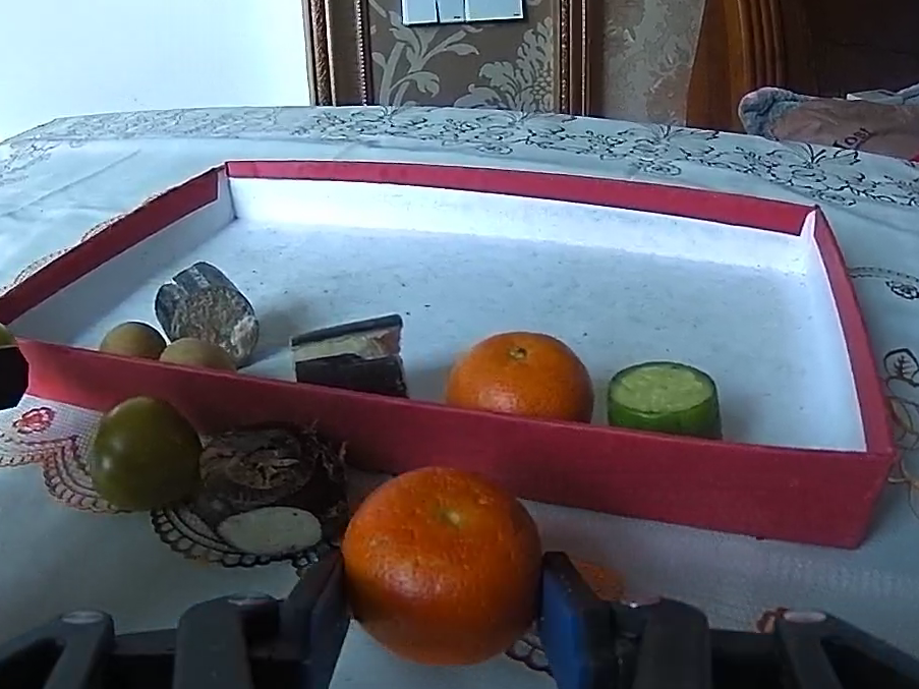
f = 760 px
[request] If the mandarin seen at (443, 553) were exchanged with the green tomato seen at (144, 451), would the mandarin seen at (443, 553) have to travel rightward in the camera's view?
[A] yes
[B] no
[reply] B
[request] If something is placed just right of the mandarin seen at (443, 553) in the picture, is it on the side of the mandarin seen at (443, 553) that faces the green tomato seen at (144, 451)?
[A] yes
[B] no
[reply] B
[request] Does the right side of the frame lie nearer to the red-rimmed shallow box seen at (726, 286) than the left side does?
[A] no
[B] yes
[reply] B
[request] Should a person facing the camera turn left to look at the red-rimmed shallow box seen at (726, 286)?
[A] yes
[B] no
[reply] A
